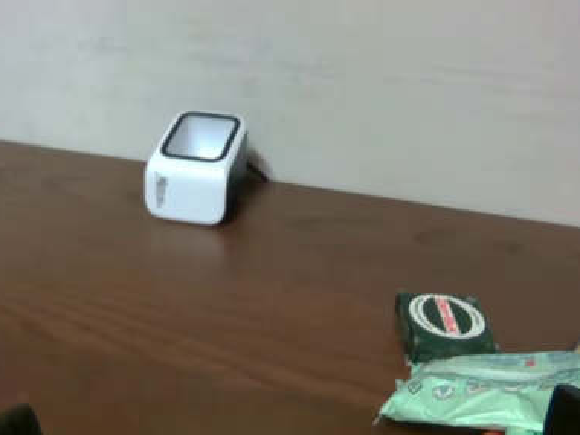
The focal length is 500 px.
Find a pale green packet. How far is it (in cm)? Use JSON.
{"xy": [484, 391], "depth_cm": 27.5}
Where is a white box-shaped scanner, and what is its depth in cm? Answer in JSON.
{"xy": [199, 161], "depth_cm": 49.7}
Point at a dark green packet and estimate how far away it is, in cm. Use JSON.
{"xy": [443, 325], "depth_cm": 35.7}
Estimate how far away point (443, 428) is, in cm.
30.8
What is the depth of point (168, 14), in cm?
56.4
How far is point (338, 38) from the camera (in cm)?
53.2
